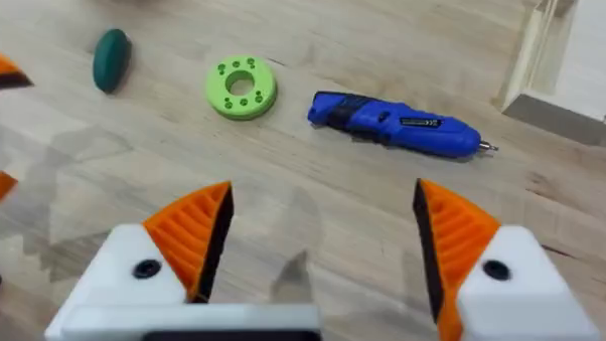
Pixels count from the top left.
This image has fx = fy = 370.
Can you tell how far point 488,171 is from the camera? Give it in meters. Roughly 0.445 m.
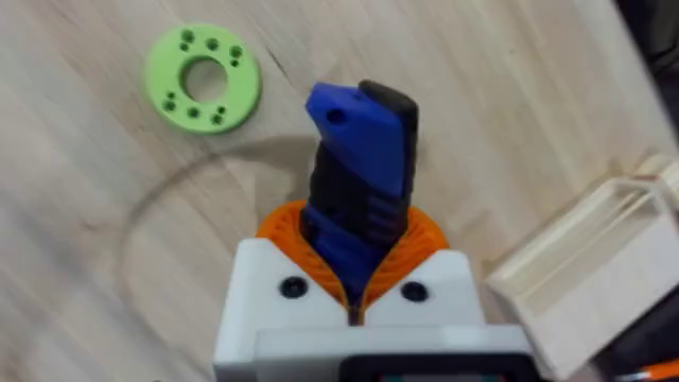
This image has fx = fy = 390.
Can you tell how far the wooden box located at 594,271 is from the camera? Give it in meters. Roughly 0.379 m.
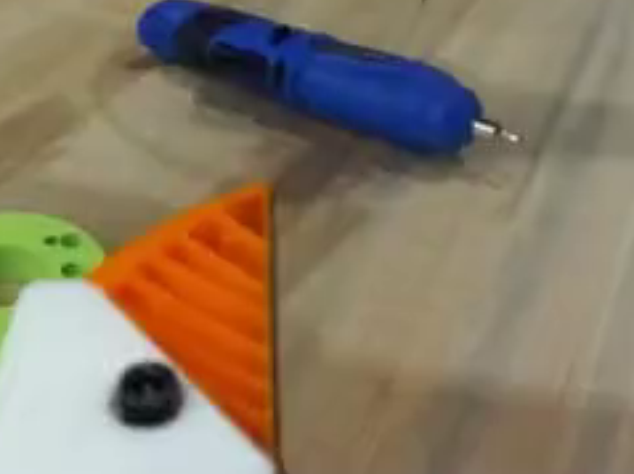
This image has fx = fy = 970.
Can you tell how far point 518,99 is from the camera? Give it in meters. Roughly 0.573 m.
